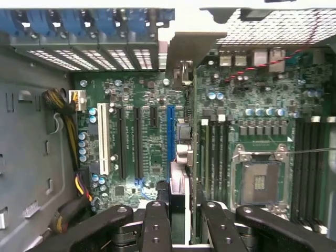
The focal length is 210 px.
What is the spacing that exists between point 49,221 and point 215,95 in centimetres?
22.5

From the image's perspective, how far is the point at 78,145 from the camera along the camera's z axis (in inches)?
9.90

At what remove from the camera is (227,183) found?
266mm

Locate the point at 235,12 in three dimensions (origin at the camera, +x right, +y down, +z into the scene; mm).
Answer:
(47, -80, 142)

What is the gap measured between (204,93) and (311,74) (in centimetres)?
13.8

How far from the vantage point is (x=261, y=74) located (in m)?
0.25

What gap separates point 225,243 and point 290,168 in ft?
0.79

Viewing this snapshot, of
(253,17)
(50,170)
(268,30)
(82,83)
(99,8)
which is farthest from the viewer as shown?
(82,83)

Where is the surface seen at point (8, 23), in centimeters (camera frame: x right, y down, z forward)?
(-10.1, -6.7, 13.0)

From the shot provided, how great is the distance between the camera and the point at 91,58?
0.18 meters

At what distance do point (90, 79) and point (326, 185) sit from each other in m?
0.33

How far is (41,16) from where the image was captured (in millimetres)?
128

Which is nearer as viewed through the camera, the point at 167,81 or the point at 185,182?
the point at 185,182

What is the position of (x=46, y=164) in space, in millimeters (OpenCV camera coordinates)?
(-117, 35, 200)

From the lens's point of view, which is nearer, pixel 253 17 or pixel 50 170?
pixel 253 17

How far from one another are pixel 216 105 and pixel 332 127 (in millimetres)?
154

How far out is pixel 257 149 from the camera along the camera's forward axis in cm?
26.4

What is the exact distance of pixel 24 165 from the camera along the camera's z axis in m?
0.17

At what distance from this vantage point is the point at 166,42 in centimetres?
15.1

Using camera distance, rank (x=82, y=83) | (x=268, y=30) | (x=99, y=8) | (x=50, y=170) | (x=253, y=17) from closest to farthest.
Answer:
1. (x=99, y=8)
2. (x=253, y=17)
3. (x=268, y=30)
4. (x=50, y=170)
5. (x=82, y=83)

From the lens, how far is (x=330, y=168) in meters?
0.27

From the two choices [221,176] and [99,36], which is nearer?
[99,36]

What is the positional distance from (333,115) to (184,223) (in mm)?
256
